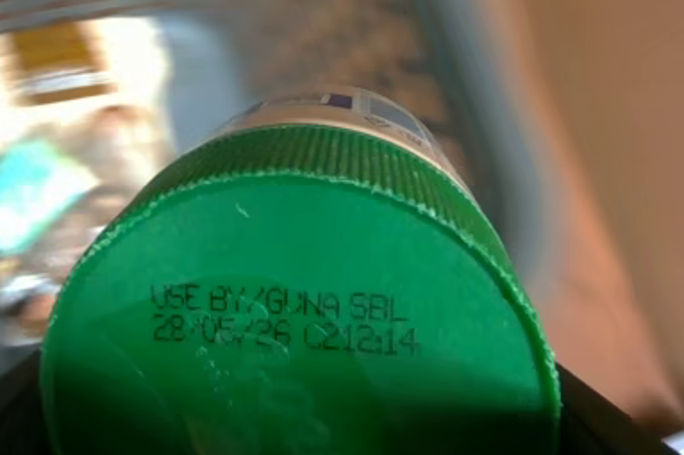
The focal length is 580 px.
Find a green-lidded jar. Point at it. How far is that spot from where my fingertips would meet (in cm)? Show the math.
Where the fingertips would meet: at (285, 370), depth ≈ 9.5 cm
Green-lidded jar: at (295, 343), depth ≈ 7.1 cm
Forward = object depth - fingertip depth = 7.1 - 9.5 = -2.4 cm
Right of the fingertips ≈ 0.1 cm
Down from the fingertips ≈ -1.2 cm
Total distance = sqrt(forward^2 + right^2 + down^2) = sqrt((-2.4)^2 + 0.1^2 + (-1.2)^2) = 2.7 cm
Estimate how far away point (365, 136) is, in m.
0.087
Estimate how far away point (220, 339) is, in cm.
7.1
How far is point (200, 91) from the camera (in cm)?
47.8
